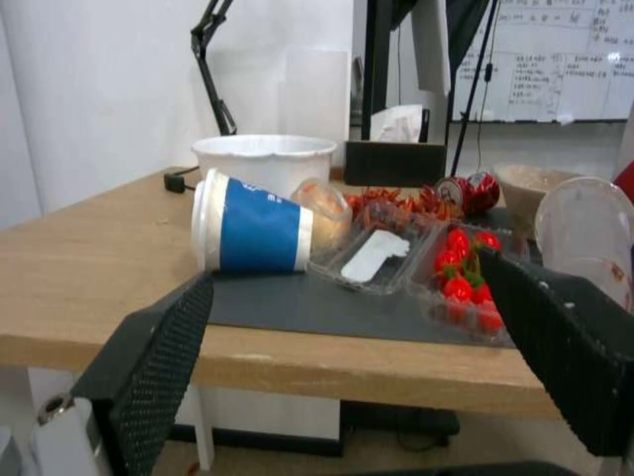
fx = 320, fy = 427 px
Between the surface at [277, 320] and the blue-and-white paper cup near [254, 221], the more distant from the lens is the blue-and-white paper cup near [254, 221].
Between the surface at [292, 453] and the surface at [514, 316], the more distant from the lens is the surface at [292, 453].
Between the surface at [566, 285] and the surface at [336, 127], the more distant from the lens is the surface at [336, 127].
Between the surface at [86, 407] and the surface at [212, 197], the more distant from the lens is the surface at [212, 197].
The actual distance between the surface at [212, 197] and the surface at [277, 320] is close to 113 mm.
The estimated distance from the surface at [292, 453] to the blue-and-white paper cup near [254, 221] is 920 mm.
